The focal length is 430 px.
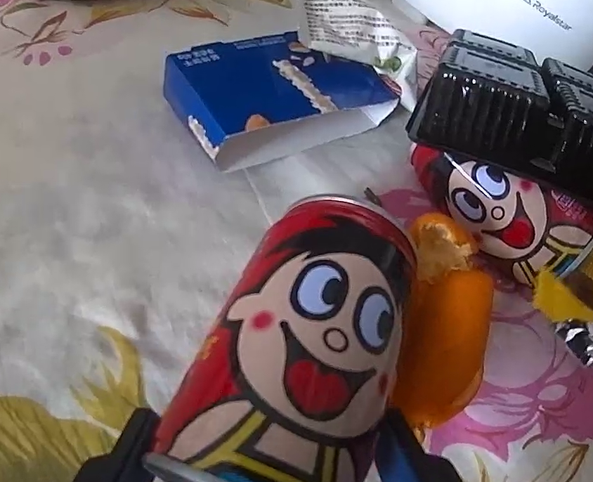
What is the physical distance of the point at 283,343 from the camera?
0.283ft

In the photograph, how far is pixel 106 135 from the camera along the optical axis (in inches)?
6.62

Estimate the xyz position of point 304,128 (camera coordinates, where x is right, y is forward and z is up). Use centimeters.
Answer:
(0.4, 17.2, 4.6)

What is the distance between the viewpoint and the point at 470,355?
13.1cm

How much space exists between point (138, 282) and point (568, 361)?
0.620 ft

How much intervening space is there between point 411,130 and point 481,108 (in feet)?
0.102

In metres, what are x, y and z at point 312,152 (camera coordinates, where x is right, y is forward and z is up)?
(0.007, 0.189, 0.039)

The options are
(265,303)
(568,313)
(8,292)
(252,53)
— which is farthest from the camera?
(252,53)

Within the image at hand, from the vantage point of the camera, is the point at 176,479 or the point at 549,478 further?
the point at 549,478

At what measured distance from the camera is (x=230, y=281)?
0.148 metres

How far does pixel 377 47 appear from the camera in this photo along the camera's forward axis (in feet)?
0.612

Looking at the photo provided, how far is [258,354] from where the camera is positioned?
3.34 inches

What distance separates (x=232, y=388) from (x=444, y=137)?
12.9cm

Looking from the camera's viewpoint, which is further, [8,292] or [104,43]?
[104,43]

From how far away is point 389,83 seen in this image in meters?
0.193

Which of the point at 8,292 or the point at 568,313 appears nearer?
the point at 8,292

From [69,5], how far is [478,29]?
0.278 metres

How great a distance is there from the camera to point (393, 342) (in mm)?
102

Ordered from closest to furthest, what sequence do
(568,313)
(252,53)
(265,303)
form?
(265,303)
(568,313)
(252,53)

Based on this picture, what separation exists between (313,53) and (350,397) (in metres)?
0.161

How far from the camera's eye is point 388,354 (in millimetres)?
99

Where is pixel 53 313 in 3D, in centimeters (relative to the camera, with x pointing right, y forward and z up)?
(-7.9, 12.4, -2.1)

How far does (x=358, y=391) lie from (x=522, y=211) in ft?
0.373
